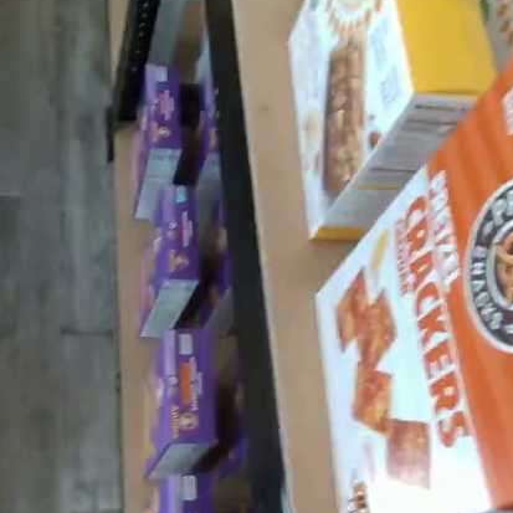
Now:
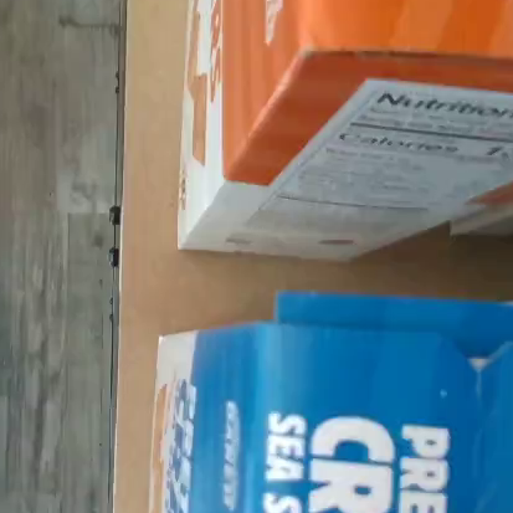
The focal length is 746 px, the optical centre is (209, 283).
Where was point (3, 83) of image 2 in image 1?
[7, 391]
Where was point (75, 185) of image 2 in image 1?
[76, 484]
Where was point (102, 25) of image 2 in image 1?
[99, 332]
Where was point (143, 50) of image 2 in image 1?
[292, 388]
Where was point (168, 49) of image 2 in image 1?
[311, 386]
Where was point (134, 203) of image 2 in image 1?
out of view
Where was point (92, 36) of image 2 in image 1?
[90, 343]
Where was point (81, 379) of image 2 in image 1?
out of view
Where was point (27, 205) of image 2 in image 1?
[31, 509]
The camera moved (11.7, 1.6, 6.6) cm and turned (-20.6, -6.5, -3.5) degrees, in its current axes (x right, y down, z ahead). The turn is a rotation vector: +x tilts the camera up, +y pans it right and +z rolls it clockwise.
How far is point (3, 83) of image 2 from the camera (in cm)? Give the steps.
Match in image 1: (7, 391)
Lens distortion: small
Corrected for the turn = (7, 391) rotated by (20.6, 6.5, 3.5) degrees = (96, 110)
Shift in x = 96 − 3 = 93 px
Pixels from centre = 96 − 209 = -113 px
Depth = (focal length × move right − pixels from centre × move ahead) ÷ shift = (746 × 11.7 − (-113) × 6.6) ÷ 93 = (8728.2 − (-745.8)) ÷ 93 = 9474 ÷ 93 = 101.9 cm
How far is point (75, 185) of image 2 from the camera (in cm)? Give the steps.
Match in image 1: (76, 484)
Lens distortion: small
Corrected for the turn = (76, 484) rotated by (20.6, 6.5, 3.5) degrees = (162, 204)
Shift in x = 162 − 75 = 87 px
Pixels from centre = 162 − 209 = -47 px
Depth = (focal length × move right − pixels from centre × move ahead) ÷ shift = (746 × 11.7 − (-47) × 6.6) ÷ 87 = (8728.2 − (-310.2)) ÷ 87 = 9038.4 ÷ 87 = 103.9 cm
